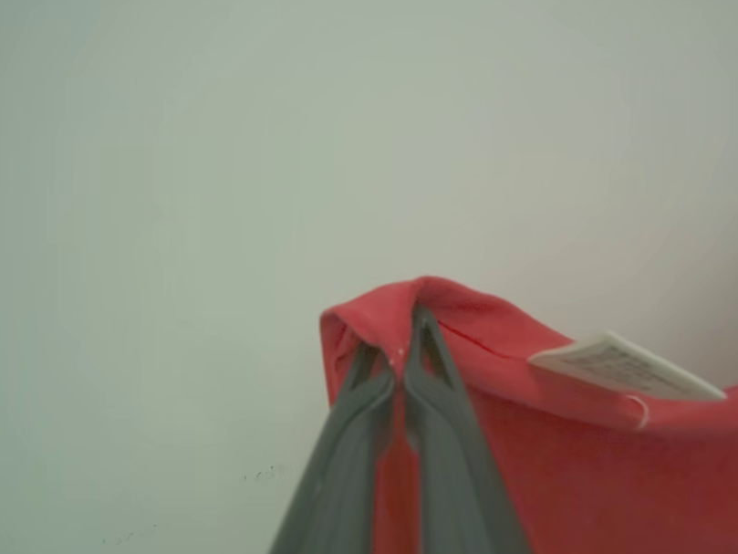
point (436, 181) depth value = 25.4 cm
range point (246, 41) to point (436, 181) = 11.9 cm
farther from camera (point (603, 256) vs point (167, 45)) = Point (603, 256)
greater camera distance (point (187, 236), point (537, 250)) = Point (537, 250)
point (129, 226) camera range = 21.2 cm
point (246, 41) camera range = 22.3 cm
